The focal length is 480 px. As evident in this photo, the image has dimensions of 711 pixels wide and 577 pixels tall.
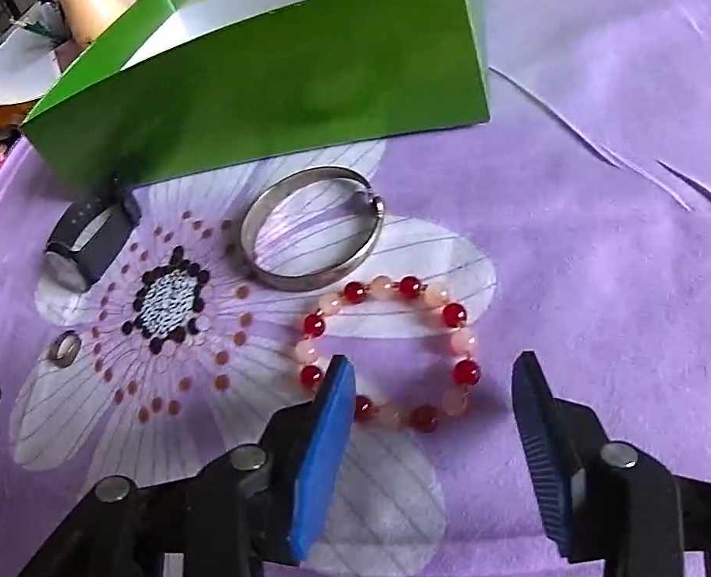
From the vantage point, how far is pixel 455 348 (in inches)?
5.58

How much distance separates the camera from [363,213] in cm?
19.0

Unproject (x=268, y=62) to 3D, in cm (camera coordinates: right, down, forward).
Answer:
(-3.9, -9.3, 18.2)

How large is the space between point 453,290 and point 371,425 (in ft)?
0.169

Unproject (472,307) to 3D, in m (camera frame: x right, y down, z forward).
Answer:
(0.037, 0.006, 0.149)

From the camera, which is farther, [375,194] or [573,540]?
[375,194]

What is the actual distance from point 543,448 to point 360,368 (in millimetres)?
77

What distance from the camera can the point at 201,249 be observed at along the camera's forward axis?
214 mm

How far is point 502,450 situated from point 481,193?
0.317ft

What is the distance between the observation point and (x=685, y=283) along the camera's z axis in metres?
0.124

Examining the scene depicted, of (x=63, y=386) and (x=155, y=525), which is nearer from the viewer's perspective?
(x=155, y=525)

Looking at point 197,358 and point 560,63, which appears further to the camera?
point 560,63

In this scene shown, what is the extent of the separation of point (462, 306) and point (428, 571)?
0.083m

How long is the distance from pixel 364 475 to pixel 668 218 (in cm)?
13.1

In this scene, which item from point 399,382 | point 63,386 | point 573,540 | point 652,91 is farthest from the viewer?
point 63,386

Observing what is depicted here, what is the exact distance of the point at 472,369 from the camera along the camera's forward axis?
135mm

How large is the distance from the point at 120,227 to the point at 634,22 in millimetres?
306

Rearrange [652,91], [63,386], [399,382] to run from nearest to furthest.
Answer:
[399,382] < [652,91] < [63,386]

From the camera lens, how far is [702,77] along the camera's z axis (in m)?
0.164

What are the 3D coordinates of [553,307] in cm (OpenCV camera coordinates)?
(6.0, 0.6, 13.8)

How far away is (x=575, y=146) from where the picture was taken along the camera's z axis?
169 millimetres

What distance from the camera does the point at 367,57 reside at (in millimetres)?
174

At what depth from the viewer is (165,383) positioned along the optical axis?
0.585 feet
